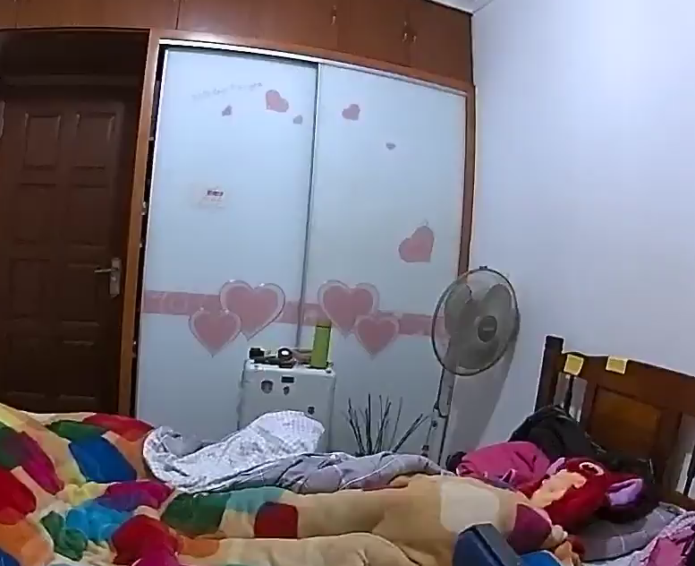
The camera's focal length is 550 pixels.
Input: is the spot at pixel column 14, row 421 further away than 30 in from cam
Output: yes
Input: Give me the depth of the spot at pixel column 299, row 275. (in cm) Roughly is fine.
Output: Somewhere near 244 cm.
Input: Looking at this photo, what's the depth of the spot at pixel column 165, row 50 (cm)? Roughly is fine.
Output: The depth is 224 cm.
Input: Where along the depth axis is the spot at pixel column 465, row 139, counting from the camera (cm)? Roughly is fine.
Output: About 267 cm from the camera.
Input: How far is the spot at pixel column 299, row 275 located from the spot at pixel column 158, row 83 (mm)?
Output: It's about 1067 mm.
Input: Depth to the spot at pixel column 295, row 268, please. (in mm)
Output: The camera is 2436 mm from the spot at pixel column 295, row 268.
